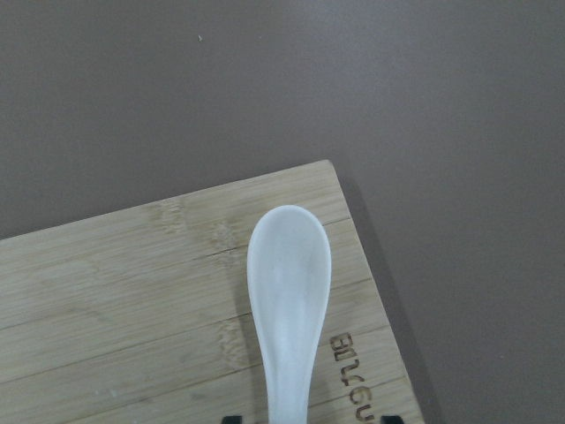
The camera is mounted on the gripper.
camera proximity pixel (419,348) vs pixel (497,78): pixel (419,348)
camera-to-pixel (539,358) distance: 20 centimetres
pixel (486,67) depth from viewpoint: 25 centimetres
Euclidean distance pixel (539,358) to pixel (497,78): 16 centimetres
pixel (159,366) distance from viewpoint: 18 centimetres
spatial distance pixel (486,67) to pixel (391,340): 18 centimetres
d(pixel (419,348), pixel (297,343)): 7 centimetres
camera depth of pixel (297,343): 17 centimetres
